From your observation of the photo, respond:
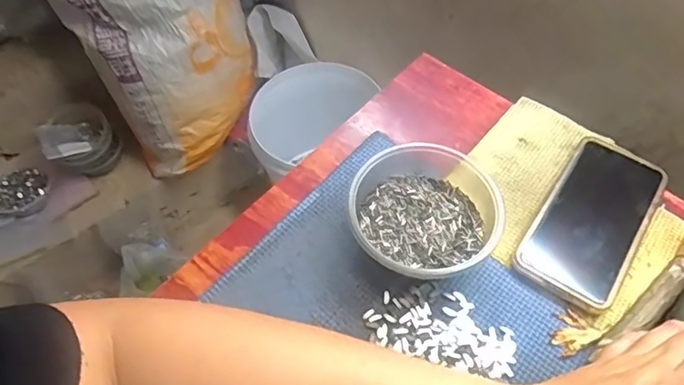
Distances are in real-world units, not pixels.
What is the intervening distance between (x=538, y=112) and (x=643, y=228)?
0.478 feet

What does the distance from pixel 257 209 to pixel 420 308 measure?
0.165m

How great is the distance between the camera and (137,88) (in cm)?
99.7

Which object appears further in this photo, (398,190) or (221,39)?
(221,39)

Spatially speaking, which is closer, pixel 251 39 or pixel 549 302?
pixel 549 302

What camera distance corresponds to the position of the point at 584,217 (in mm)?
437

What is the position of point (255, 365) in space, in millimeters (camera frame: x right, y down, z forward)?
(-43, 86, 265)

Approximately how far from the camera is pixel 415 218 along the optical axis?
42.3 cm

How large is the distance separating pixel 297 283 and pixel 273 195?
0.093m

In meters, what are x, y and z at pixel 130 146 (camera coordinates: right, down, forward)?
(-0.450, -0.098, 1.137)

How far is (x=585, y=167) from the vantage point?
18.40 inches

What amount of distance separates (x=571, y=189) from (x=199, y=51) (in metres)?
0.743

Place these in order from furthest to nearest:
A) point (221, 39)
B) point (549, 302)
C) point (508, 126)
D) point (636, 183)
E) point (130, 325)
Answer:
point (221, 39), point (508, 126), point (636, 183), point (549, 302), point (130, 325)

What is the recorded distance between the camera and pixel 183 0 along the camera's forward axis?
94.9 cm

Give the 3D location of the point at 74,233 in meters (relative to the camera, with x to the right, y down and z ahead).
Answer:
(-0.537, 0.083, 1.068)

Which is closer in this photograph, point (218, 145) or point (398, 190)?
point (398, 190)

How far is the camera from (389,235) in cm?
41.3

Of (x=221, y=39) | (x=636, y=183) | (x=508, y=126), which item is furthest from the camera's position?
(x=221, y=39)

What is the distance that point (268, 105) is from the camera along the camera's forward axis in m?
1.165

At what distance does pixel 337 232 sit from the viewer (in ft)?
1.448

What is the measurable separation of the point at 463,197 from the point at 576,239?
0.094 meters

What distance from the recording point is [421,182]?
447 millimetres

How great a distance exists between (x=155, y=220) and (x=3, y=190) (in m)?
0.300
